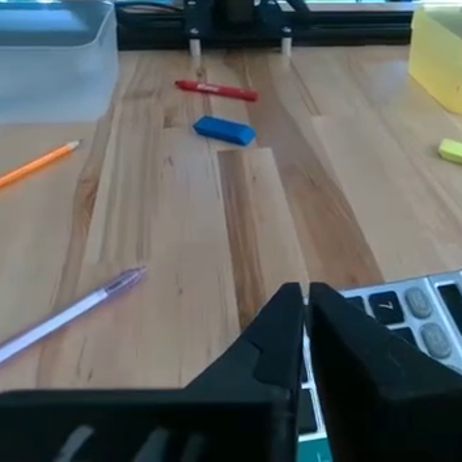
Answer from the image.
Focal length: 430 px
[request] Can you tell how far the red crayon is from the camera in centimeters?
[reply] 40.8 centimeters
